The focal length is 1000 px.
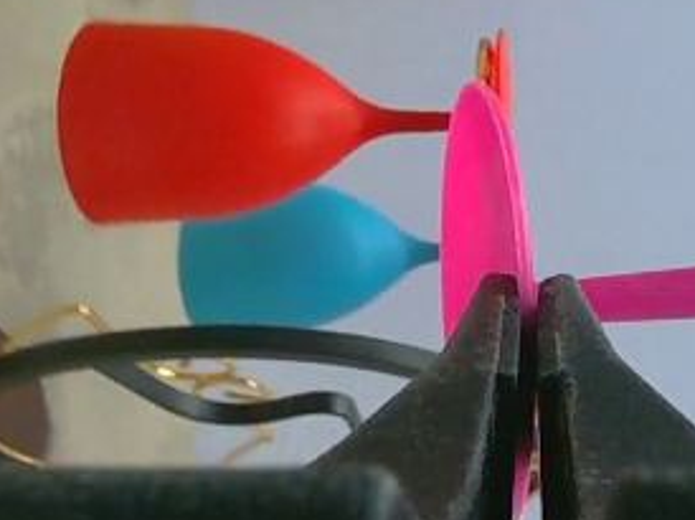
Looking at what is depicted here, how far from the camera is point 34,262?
60.0 centimetres

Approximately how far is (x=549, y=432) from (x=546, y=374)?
16 mm

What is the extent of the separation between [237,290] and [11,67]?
0.18 metres

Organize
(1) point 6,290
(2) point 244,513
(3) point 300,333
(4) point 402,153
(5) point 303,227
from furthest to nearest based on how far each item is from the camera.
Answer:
1. (4) point 402,153
2. (1) point 6,290
3. (5) point 303,227
4. (3) point 300,333
5. (2) point 244,513

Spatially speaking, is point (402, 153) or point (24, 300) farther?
point (402, 153)

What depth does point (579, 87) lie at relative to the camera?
789 mm

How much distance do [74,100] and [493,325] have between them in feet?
1.01

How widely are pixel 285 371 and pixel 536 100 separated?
12.03 inches

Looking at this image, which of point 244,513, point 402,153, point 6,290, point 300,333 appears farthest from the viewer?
point 402,153

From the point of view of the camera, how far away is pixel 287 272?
1.655 feet

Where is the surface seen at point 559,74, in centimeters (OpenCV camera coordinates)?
(17.1, -15.1, 79.1)

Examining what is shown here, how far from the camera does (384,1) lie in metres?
0.81

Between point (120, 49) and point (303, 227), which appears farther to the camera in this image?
point (303, 227)

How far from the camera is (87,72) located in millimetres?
395

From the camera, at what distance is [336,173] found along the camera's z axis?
82.9 cm

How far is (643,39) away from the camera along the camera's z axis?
77.6cm

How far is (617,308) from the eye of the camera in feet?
0.54

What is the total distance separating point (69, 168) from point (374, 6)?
1.508ft

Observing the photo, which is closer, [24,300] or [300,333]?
[300,333]

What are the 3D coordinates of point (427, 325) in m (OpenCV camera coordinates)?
(0.067, 0.054, 0.832)

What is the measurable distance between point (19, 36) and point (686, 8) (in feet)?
1.63

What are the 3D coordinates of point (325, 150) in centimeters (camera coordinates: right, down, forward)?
(-0.8, -4.4, 40.6)

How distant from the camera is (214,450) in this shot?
879 millimetres
